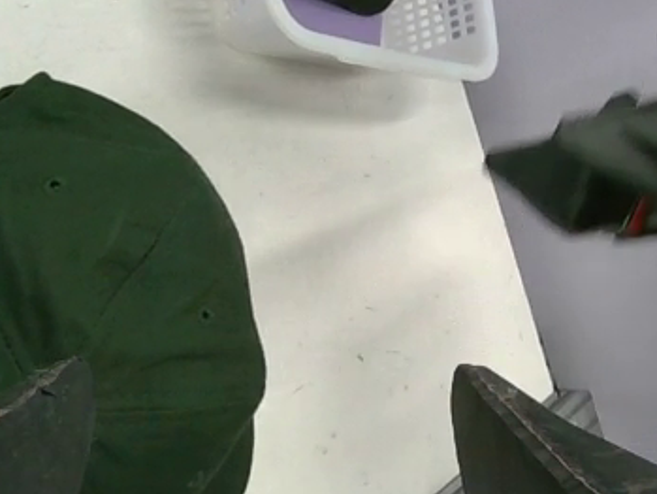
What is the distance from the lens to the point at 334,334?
0.633 metres

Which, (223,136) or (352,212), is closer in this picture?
(223,136)

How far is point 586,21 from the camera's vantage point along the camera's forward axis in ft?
2.524

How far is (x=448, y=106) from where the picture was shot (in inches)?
31.49

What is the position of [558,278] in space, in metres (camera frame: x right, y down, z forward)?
(0.266, 0.037, 0.867)

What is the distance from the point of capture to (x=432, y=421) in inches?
27.64

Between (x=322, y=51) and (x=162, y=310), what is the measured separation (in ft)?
1.086

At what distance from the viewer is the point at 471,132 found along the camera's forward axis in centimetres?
82.0

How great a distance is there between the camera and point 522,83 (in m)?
0.832

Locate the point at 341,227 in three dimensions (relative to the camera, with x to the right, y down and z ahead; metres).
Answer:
(0.011, -0.017, 0.661)

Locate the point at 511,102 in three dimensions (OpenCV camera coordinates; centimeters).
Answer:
(20.3, -16.0, 84.6)

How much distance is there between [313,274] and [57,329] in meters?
0.409

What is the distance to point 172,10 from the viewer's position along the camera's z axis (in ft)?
1.884

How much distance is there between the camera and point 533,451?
0.097 meters

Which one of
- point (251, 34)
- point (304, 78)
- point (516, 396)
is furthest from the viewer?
point (304, 78)

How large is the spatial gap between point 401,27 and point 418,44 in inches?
1.06

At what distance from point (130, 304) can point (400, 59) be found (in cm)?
39.9

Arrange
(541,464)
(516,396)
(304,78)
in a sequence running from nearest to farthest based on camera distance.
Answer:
1. (541,464)
2. (516,396)
3. (304,78)

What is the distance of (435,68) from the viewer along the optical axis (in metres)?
0.615

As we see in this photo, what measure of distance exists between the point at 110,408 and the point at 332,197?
17.26 inches

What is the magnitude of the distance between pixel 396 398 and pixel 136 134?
450mm

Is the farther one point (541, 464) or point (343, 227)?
point (343, 227)

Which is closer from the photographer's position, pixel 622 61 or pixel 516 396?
pixel 516 396
